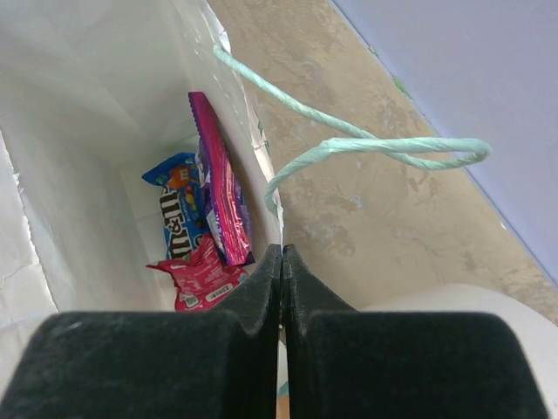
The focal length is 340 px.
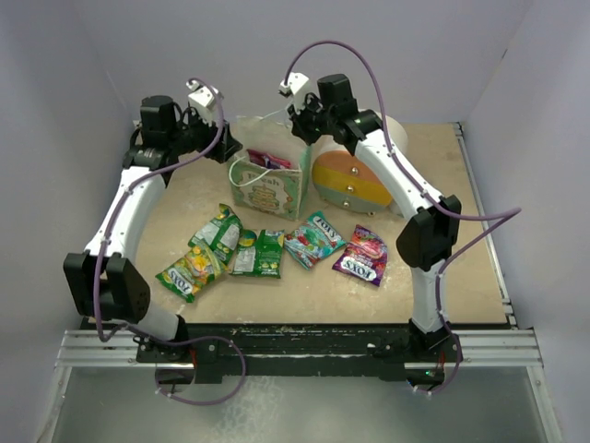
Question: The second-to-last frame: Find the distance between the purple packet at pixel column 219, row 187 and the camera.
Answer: About 25.2 centimetres.

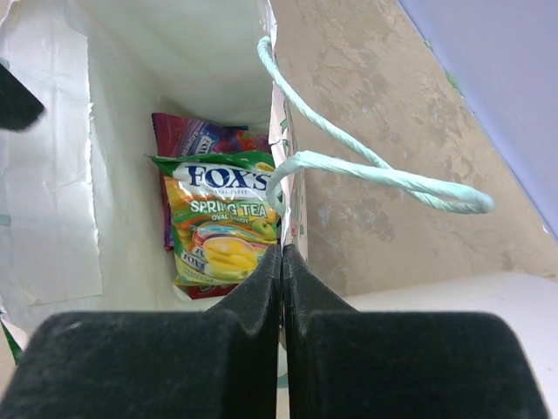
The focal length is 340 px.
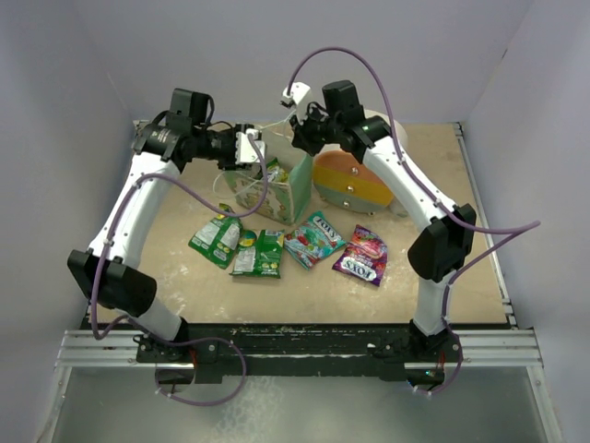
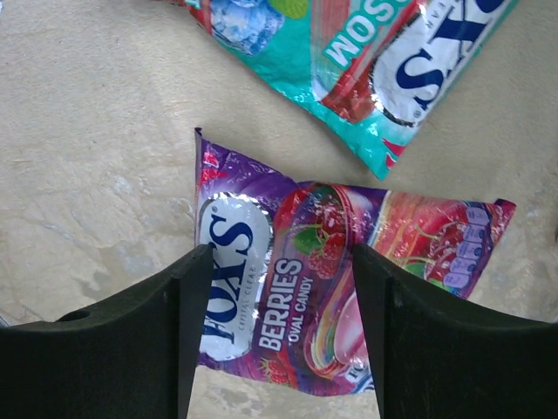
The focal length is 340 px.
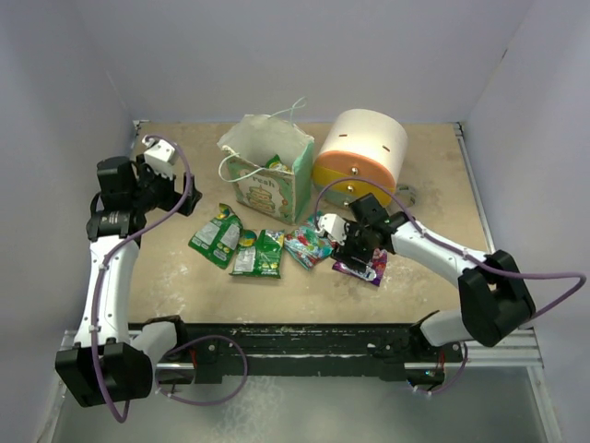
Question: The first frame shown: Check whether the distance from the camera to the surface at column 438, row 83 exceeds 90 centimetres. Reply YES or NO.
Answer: NO

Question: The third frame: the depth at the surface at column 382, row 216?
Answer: It's about 41.9 centimetres away.

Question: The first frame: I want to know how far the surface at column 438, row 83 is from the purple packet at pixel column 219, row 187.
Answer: approx 31.8 centimetres

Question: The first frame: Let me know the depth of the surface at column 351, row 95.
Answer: 43.9 centimetres, roughly.

